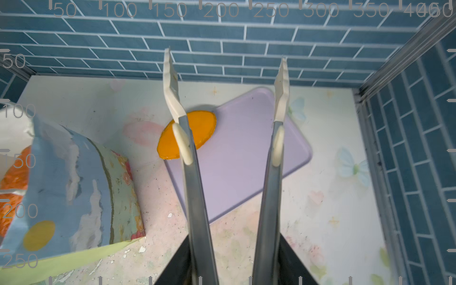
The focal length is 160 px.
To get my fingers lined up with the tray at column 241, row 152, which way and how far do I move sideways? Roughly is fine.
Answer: right 3 cm
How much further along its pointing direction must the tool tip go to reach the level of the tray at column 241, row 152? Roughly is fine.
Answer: about 35 cm
